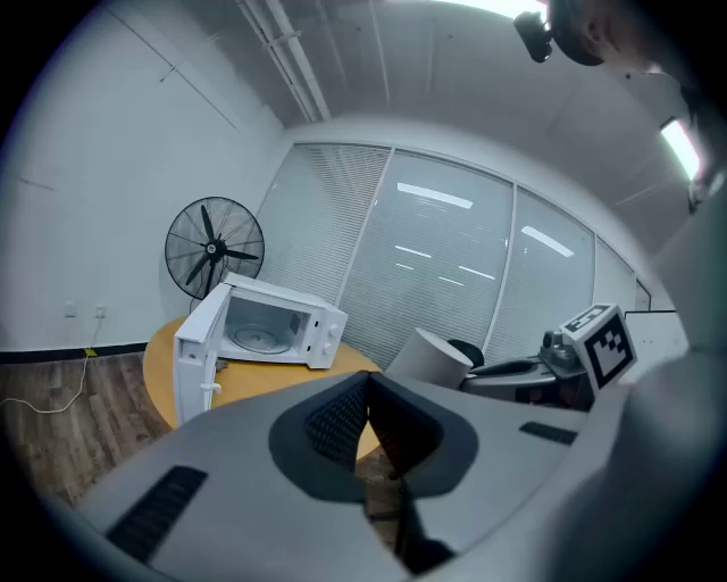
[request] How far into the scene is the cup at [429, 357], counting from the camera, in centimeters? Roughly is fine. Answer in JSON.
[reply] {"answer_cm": 16}
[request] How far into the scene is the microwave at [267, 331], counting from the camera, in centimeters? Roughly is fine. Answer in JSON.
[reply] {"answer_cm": 71}
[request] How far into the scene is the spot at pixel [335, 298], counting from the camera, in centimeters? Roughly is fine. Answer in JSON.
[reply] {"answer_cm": 124}
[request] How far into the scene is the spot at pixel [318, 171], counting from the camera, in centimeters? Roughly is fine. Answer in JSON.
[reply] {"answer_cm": 139}
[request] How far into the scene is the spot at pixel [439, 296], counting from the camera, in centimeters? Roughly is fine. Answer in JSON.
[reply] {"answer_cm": 111}
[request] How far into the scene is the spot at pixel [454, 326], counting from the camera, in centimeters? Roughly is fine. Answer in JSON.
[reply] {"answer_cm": 108}
